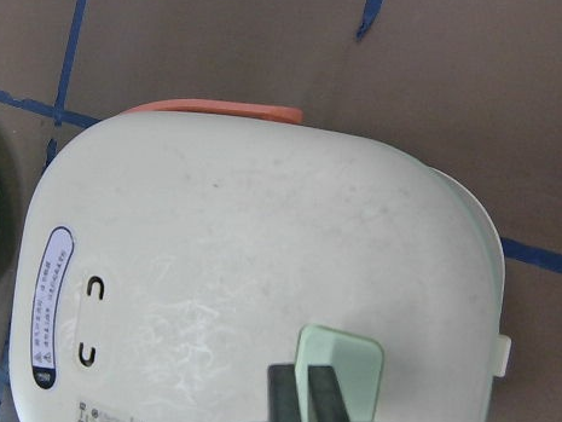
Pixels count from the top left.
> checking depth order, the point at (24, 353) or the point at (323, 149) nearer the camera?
The point at (323, 149).
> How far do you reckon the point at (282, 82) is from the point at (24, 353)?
9.1in.
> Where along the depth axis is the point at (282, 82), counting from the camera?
14.6in.
